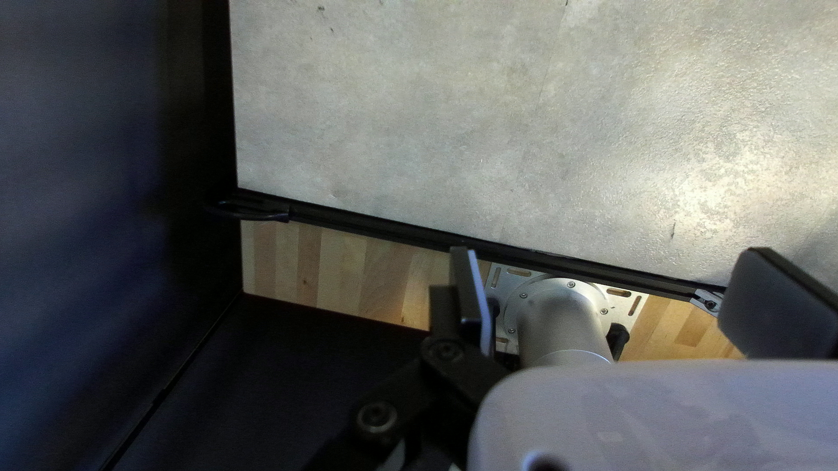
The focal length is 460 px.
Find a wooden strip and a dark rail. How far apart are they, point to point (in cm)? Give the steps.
Wooden strip: pixel (348, 270), depth ≈ 57.6 cm
Dark rail: pixel (393, 229), depth ≈ 52.1 cm
Difference across the image ≈ 7.7 cm
Depth difference = 57.6 - 52.1 = 5.5 cm
Total distance = √(difference across the image² + depth difference²) = √(7.7² + 5.5²) = 9.5 cm
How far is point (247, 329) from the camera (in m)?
0.939
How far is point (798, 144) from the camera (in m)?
0.430
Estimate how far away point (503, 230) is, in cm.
51.2
